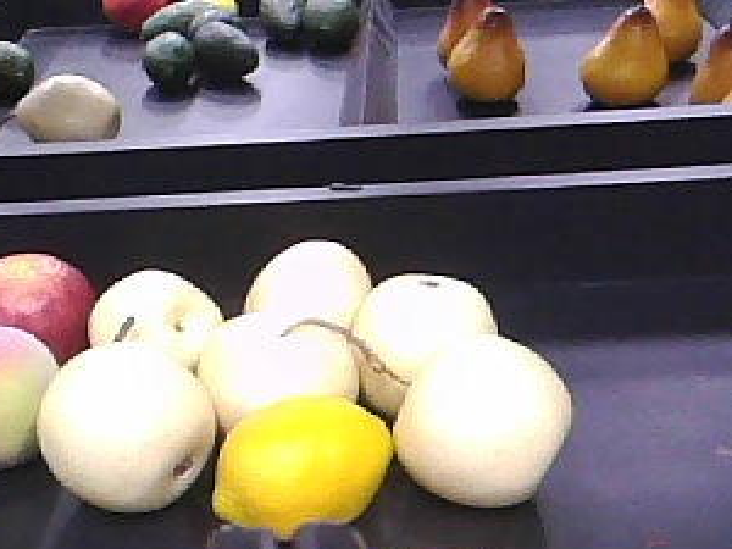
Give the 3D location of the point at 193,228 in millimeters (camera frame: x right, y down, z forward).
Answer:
(-114, -30, 790)

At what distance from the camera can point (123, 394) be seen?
561 millimetres

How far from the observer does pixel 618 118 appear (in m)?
0.897

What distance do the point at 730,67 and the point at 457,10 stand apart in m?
0.295

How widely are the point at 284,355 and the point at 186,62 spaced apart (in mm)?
717

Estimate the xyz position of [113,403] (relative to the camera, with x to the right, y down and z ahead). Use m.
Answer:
(-0.119, 0.061, 0.558)

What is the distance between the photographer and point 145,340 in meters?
0.637

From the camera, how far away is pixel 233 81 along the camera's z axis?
1.290 metres

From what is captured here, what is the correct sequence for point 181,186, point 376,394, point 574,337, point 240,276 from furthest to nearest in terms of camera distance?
point 181,186
point 240,276
point 574,337
point 376,394

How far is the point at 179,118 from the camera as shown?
118.1 cm

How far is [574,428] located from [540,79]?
2.163 ft

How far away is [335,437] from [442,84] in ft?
2.499

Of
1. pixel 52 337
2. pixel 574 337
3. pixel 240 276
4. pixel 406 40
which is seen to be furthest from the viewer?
pixel 406 40

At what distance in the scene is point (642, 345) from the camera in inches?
28.93

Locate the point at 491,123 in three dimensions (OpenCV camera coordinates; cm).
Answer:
(9.1, -11.0, 89.8)

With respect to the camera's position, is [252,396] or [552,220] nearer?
[252,396]

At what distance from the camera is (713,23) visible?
4.541 ft

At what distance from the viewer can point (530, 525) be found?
1.881 feet

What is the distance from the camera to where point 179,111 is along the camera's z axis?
47.45 inches

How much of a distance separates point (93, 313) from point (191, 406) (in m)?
0.128

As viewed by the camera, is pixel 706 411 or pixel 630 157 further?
pixel 630 157

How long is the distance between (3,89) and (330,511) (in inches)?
33.79
